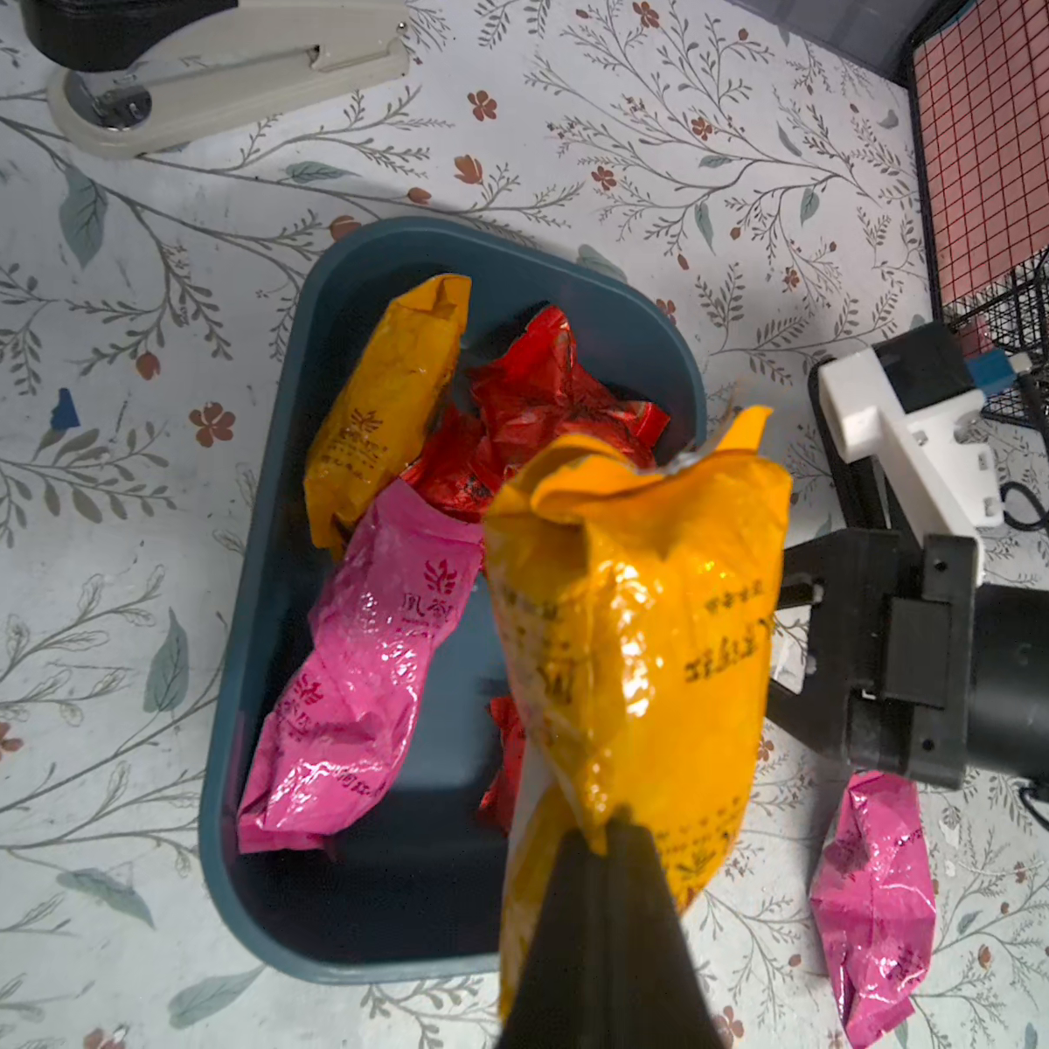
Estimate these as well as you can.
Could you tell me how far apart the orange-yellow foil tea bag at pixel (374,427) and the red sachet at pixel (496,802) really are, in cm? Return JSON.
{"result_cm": 14.9}

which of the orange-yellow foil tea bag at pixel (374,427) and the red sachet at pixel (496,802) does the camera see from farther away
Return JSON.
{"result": "red sachet"}

